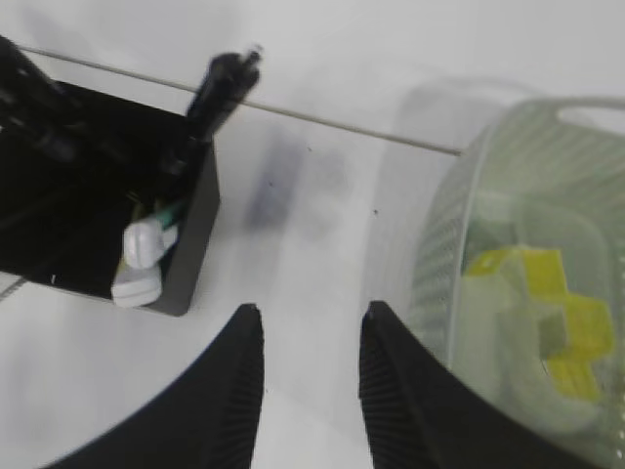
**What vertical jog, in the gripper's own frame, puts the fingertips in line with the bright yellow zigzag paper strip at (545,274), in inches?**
2.7 inches down

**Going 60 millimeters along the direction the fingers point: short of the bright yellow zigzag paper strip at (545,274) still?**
yes

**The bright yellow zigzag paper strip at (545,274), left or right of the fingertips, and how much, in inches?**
5.3 inches right

